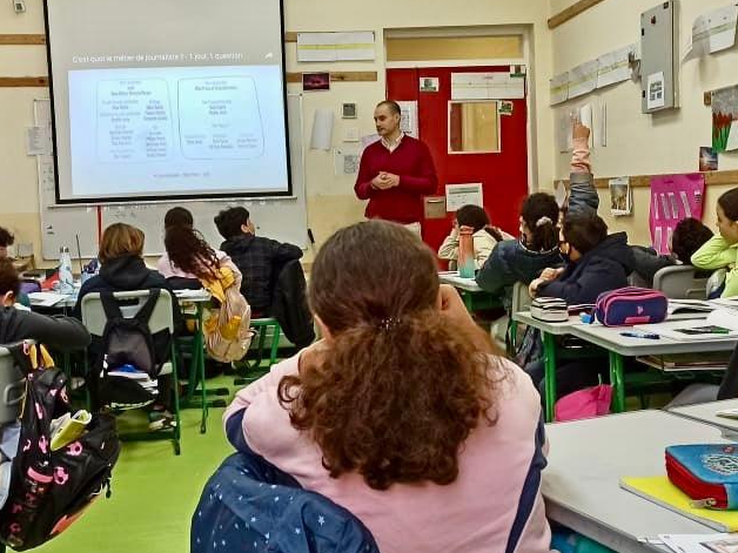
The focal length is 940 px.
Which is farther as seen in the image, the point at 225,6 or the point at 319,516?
the point at 225,6

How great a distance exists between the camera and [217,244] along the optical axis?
6.97 metres

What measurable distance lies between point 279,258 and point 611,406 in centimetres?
271

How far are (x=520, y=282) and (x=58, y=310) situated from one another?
7.96 feet

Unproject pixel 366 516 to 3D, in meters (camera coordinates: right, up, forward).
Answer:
(0.00, -0.31, 1.22)

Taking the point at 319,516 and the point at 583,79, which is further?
the point at 583,79

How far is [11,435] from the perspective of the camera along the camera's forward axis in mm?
2390

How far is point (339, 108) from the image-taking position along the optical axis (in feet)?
23.3

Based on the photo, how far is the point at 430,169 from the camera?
6.58 metres

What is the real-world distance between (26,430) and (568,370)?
2.15 m

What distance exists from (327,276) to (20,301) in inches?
144

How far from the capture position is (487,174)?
7486 millimetres

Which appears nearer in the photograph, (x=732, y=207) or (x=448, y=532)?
(x=448, y=532)

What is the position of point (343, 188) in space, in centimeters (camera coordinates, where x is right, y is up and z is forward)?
(-20, 67, 719)

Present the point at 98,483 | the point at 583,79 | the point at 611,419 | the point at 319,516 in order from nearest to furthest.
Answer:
the point at 319,516 < the point at 611,419 < the point at 98,483 < the point at 583,79

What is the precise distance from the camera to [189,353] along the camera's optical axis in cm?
499

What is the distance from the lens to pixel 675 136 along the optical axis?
5478 mm

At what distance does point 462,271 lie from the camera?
215 inches

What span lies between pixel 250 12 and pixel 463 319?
19.2ft

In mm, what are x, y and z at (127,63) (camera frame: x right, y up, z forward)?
(-1756, 1545, 6781)

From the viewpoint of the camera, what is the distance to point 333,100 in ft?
23.3

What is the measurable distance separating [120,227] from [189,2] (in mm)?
2977

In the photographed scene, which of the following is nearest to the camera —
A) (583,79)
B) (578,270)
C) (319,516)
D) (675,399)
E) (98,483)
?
(319,516)
